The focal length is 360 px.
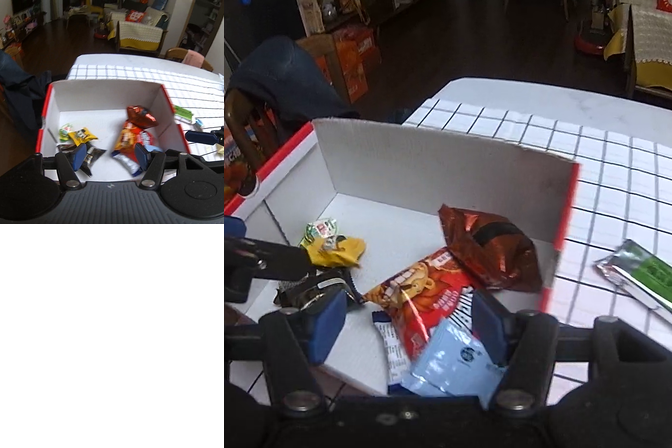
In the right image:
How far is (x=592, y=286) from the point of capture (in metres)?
0.324

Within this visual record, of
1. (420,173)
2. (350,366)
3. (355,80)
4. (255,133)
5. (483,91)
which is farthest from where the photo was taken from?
(355,80)

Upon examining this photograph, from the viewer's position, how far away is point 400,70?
91.24 inches

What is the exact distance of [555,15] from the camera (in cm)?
287.9

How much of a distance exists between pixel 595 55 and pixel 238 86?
7.681ft

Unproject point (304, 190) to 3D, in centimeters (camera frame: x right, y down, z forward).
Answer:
(-15.7, -3.7, 37.6)

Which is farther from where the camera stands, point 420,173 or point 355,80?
point 355,80

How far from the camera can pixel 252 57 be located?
2.399ft

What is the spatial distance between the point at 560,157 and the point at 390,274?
193mm

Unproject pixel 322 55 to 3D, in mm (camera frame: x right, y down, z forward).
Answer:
(-362, -499, 943)

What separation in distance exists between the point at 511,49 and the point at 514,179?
2.440 meters

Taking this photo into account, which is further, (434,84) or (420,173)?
(434,84)

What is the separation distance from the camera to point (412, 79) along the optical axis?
2198mm

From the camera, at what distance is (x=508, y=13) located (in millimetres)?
2998

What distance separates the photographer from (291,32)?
1884 mm

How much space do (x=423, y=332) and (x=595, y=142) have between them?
0.357 m

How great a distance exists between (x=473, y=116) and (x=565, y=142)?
0.144m

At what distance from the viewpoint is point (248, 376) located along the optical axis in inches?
11.15

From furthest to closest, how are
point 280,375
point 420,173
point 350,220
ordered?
point 350,220 → point 420,173 → point 280,375

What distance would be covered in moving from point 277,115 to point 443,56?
6.306 ft

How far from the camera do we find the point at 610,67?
82.89 inches

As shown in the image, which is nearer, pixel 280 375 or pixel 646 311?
pixel 280 375

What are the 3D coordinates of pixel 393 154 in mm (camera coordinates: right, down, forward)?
(-54, -70, 358)
